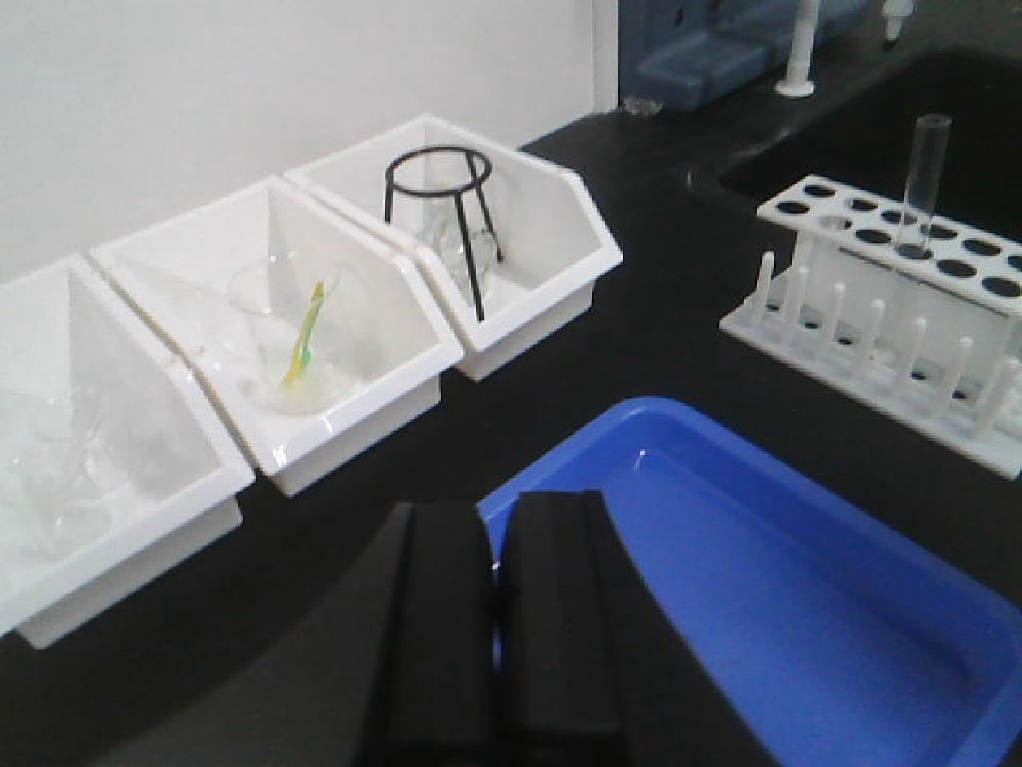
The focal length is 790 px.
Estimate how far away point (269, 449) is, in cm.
47.0
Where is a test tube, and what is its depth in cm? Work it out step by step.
Pixel: (931, 127)
Opposite edges: (909, 258), (935, 113)
Span in pixels = sqrt((935 - 909)^2 + (258 - 113)^2) = 147 px
Physical span ≈ 9.2 cm
Depth = focal length * physical span / span in pixels = 790 * 9.2 / 147 = 49.4 cm
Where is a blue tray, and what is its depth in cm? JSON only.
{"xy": [856, 651], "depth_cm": 41.7}
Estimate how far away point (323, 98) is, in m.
0.711
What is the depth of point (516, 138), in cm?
89.7
